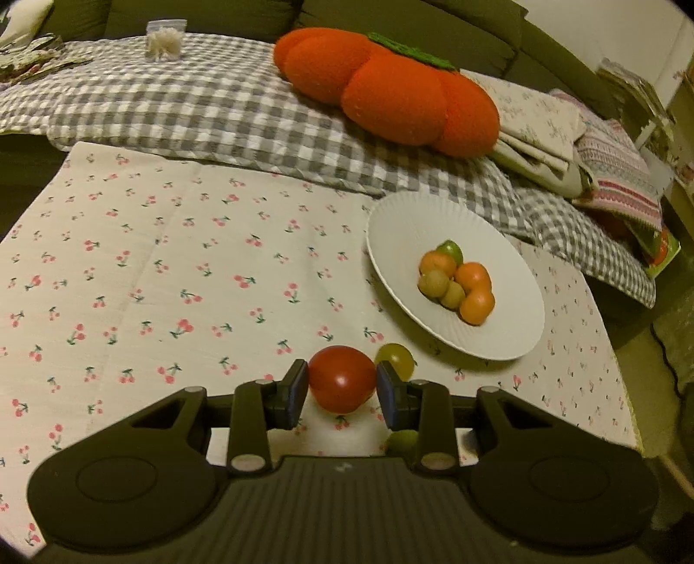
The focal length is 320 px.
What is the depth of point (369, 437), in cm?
21.1
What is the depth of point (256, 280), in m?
0.263
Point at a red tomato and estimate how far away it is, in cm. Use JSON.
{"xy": [341, 372], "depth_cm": 15.3}
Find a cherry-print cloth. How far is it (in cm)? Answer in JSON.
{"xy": [152, 277], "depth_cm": 23.2}
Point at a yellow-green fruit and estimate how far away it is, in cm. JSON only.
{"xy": [451, 300], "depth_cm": 29.3}
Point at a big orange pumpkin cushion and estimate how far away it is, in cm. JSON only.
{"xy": [406, 100], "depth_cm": 32.0}
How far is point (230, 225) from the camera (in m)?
0.291
